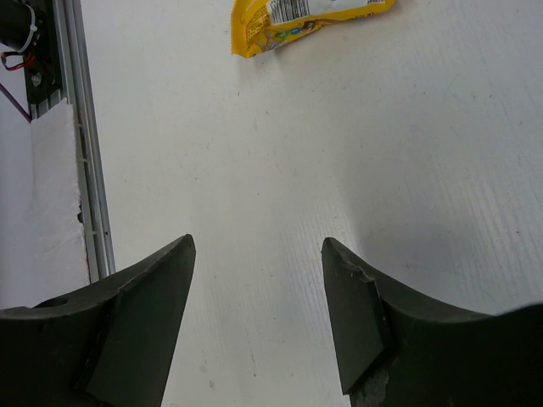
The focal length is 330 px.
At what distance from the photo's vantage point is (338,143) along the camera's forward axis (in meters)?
0.259

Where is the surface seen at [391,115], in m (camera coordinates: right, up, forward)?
(0.087, 0.068, 0.242)

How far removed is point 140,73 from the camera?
37.4cm

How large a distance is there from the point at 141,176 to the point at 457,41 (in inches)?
12.28

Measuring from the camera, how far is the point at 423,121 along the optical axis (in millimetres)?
231

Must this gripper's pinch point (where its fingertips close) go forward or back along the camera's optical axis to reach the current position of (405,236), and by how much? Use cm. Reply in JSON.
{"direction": "forward", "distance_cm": 8.2}

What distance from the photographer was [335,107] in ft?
0.860

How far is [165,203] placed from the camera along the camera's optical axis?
341 mm

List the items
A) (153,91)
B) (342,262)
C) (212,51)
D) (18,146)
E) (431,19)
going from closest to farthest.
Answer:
(342,262)
(431,19)
(212,51)
(153,91)
(18,146)

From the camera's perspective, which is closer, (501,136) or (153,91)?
(501,136)

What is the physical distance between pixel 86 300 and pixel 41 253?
1.479ft

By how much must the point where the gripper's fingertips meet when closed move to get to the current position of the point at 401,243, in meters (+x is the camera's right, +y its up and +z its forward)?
(0.097, -0.008, 0.083)

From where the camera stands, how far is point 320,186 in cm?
26.4

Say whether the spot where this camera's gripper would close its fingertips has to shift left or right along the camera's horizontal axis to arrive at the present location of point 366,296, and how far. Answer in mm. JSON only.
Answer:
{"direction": "right", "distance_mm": 31}

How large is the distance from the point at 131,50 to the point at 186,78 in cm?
10.0

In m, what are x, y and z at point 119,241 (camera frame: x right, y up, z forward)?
(-0.171, -0.037, 0.370)

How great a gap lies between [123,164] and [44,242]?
0.578 ft

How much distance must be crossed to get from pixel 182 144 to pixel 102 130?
0.135 metres

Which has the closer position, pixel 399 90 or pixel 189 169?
pixel 399 90

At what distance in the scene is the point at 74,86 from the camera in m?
0.444

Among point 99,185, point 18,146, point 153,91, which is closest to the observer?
point 153,91

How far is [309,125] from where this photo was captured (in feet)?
0.891

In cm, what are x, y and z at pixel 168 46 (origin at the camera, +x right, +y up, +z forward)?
(-11.2, 17.5, 35.6)

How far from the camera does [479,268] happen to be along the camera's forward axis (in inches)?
8.23

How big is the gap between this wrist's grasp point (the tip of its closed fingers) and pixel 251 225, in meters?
0.142

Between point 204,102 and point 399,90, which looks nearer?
point 399,90

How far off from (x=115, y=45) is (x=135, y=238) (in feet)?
0.779
